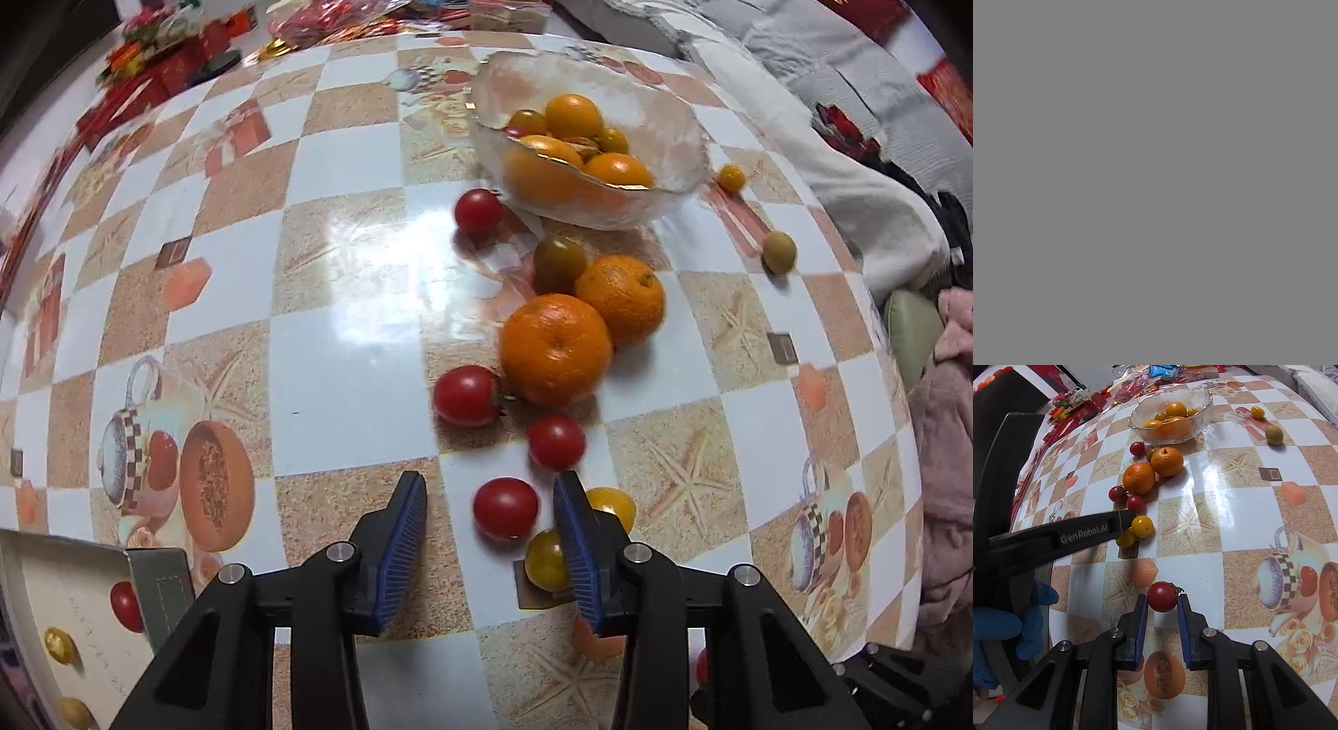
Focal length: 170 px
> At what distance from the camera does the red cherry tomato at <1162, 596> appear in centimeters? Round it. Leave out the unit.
11
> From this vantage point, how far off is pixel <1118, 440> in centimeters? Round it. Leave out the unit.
27
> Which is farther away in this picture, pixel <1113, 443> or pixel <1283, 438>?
pixel <1113, 443>
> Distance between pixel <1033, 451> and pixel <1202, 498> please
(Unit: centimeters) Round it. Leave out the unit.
232
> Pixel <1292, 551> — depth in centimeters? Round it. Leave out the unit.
12
